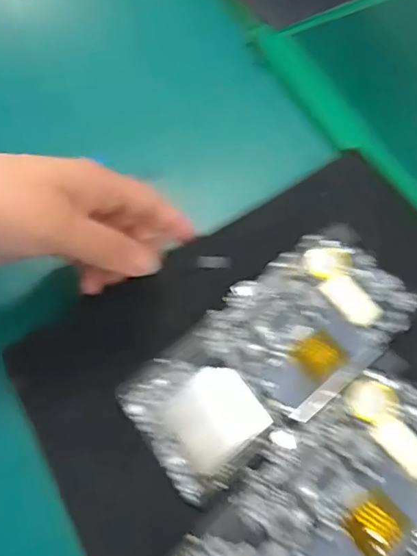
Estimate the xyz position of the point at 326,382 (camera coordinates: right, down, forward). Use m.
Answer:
(0.063, 0.053, 0.269)

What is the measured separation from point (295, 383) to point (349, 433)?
0.036m

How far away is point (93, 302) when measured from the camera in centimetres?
31.9

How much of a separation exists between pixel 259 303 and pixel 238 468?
85 millimetres

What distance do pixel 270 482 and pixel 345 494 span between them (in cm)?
3.6

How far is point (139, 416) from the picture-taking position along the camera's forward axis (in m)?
0.285

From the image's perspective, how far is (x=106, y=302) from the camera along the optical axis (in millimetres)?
318

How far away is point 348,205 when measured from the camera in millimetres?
302

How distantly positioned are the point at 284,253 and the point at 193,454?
0.117 meters

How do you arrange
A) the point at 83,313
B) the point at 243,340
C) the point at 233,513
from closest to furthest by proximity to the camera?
the point at 233,513 < the point at 243,340 < the point at 83,313

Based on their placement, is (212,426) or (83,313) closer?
(212,426)

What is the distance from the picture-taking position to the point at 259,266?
30.3cm

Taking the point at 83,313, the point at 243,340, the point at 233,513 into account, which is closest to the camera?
the point at 233,513

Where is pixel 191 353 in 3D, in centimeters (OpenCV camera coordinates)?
(-0.7, 3.9, 29.1)

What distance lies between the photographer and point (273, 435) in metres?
0.267

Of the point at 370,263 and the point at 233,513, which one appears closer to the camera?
the point at 233,513

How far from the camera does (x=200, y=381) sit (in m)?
0.283

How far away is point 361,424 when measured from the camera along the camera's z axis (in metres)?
0.259

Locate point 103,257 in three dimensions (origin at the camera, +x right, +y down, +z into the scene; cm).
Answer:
(-5.1, -1.2, 28.2)

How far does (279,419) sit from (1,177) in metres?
0.181

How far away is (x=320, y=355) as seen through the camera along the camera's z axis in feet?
0.900

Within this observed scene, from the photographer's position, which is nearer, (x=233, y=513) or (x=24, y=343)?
(x=233, y=513)

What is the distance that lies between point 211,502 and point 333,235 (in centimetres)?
15.4
